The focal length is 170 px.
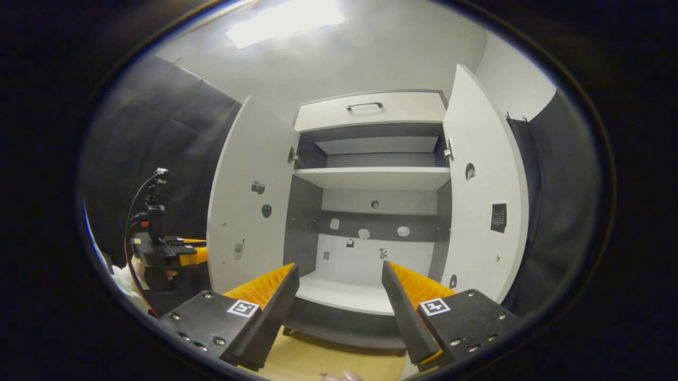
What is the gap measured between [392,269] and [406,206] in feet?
1.83

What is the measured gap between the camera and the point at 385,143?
0.58 meters

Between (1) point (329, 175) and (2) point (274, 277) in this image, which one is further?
(1) point (329, 175)

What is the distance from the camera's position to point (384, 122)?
17.12 inches

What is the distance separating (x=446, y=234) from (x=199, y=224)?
39.41 inches

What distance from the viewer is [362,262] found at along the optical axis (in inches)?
25.81

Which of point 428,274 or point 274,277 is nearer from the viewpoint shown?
point 274,277

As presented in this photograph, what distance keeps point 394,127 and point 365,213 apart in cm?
40.7

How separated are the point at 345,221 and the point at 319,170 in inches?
12.59

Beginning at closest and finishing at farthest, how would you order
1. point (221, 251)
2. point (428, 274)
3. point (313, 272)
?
point (221, 251), point (428, 274), point (313, 272)

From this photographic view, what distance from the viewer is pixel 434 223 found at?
584 millimetres

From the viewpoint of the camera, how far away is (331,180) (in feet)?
1.93

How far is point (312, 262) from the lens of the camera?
2.233ft

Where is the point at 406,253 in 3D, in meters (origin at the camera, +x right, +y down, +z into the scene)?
(0.264, 0.269, 0.604)

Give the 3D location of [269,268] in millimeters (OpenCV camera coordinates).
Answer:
(-198, 233, 402)

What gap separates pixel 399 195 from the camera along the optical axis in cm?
66.1

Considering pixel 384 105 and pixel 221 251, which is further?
pixel 384 105

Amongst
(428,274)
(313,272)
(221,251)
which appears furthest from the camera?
(313,272)

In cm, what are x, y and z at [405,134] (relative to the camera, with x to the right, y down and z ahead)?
(20.5, -21.6, 47.3)

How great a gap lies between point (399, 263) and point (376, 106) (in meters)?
0.66

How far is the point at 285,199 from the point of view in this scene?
1.592 feet

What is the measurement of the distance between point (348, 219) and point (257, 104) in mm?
591

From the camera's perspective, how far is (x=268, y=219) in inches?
16.09
